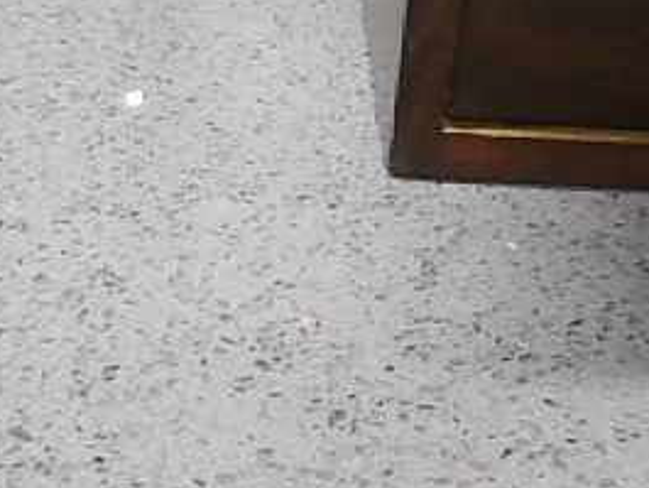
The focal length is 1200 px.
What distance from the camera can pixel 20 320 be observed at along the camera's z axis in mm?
236

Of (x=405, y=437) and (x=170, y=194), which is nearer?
(x=405, y=437)

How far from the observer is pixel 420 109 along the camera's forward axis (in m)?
0.280

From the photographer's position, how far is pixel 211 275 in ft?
0.829

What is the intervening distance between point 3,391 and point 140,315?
33 mm

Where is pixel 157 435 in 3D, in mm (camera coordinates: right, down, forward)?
(-29, 34, 212)

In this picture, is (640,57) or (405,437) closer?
(405,437)

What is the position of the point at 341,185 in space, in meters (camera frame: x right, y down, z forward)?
(0.004, -0.014, 0.288)

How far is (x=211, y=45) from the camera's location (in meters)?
0.352

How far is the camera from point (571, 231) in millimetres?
275

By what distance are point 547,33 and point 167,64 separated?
116 mm

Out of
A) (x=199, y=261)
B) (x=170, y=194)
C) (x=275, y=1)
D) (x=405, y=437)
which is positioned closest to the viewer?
(x=405, y=437)

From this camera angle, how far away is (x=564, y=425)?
0.220 m

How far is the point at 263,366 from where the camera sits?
22.9cm

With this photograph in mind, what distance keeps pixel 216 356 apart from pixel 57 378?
0.030 m

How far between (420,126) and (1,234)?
9.8cm

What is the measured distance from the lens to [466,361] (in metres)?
0.234

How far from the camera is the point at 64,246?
0.259 meters

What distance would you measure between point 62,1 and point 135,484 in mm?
212

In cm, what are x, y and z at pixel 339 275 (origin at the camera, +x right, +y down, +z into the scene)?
(0.3, 0.7, 25.6)

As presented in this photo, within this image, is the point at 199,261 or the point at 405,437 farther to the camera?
the point at 199,261

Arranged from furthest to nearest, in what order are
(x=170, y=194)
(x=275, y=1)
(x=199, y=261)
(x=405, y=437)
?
1. (x=275, y=1)
2. (x=170, y=194)
3. (x=199, y=261)
4. (x=405, y=437)

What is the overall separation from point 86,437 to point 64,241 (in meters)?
0.062
